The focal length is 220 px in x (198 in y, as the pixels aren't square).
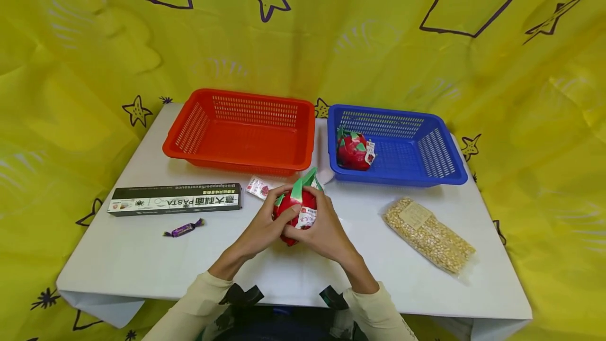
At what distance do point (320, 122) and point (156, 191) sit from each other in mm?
521

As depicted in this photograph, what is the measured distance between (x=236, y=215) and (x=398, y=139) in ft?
1.844

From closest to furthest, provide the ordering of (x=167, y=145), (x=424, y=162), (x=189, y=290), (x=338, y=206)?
1. (x=189, y=290)
2. (x=167, y=145)
3. (x=338, y=206)
4. (x=424, y=162)

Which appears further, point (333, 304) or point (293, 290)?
point (293, 290)

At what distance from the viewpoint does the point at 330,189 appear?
615 millimetres

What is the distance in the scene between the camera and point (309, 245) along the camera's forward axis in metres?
0.378

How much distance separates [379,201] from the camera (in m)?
0.601

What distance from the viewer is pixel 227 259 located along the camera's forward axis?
361mm

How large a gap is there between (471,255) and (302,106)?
59.2 cm

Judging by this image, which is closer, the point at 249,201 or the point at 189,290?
the point at 189,290

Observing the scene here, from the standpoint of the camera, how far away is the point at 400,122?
0.709 meters

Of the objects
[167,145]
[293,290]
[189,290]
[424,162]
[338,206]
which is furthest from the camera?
[424,162]

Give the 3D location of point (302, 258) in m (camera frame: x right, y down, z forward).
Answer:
(0.008, 0.216, 0.498)

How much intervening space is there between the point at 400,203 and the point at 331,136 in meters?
0.262

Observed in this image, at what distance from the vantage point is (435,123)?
2.165 ft

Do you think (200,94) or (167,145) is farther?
(200,94)

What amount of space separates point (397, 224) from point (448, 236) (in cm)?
11.5

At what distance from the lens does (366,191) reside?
0.621 m

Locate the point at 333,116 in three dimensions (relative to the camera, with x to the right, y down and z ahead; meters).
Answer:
(0.096, -0.171, 0.628)

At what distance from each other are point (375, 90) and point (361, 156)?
0.765 feet

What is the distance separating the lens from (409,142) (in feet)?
2.380

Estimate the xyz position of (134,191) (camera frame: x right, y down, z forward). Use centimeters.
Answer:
(-38.5, 5.3, 52.0)

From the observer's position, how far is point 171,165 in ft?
1.995
